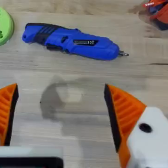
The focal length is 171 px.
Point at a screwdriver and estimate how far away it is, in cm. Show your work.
Location: (70, 42)
Opposite edges: (24, 31), (123, 51)
Apparent size = √((123 - 24)² + (51 - 31)²) = 101 px
Real size ≈ 21.8 cm
Distance = focal length · real size / apparent size = 171 · 21.8 / 101 = 36.9 cm
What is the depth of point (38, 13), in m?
0.391
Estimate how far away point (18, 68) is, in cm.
38.8
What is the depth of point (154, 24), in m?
0.381
